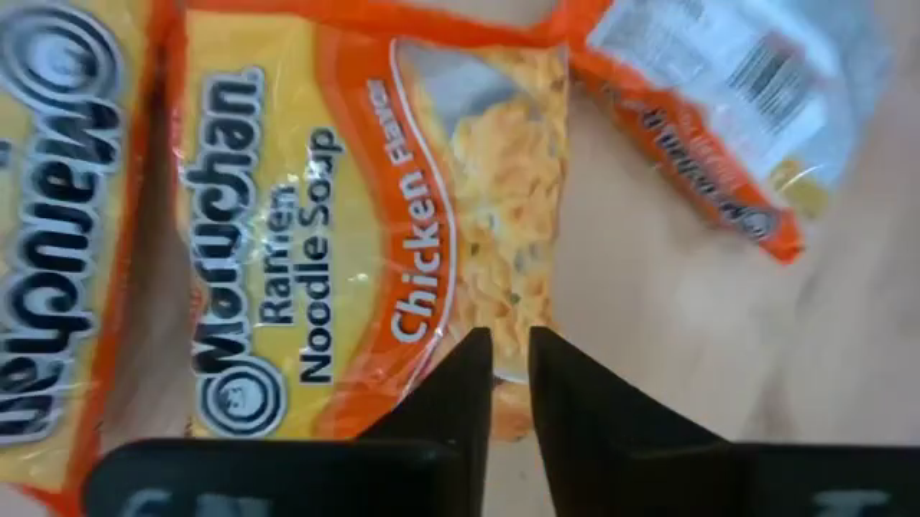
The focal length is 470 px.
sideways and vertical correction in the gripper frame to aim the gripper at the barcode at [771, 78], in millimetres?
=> 108 millimetres to the right, 62 millimetres up
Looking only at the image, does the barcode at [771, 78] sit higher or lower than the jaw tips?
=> higher
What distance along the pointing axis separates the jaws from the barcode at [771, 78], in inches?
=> approximately 3.8 inches
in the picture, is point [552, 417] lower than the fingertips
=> yes
